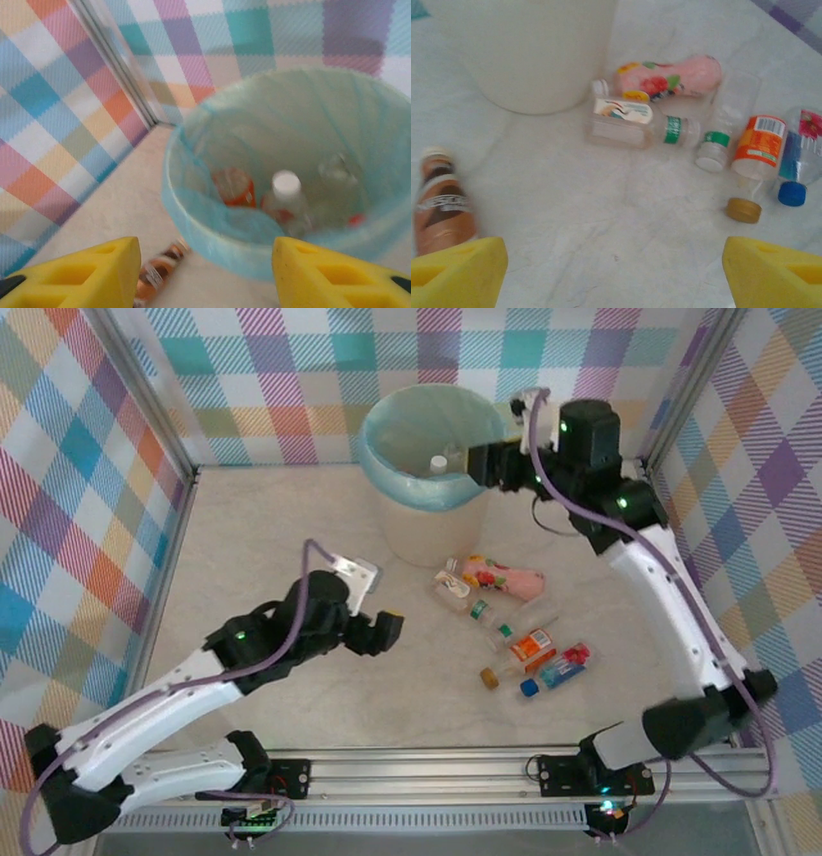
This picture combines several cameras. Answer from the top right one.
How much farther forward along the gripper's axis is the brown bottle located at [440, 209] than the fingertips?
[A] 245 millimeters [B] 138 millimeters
[B]
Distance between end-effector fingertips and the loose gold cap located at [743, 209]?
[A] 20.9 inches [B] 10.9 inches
[B]
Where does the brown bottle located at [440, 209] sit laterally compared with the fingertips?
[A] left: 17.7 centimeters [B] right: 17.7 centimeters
[A]
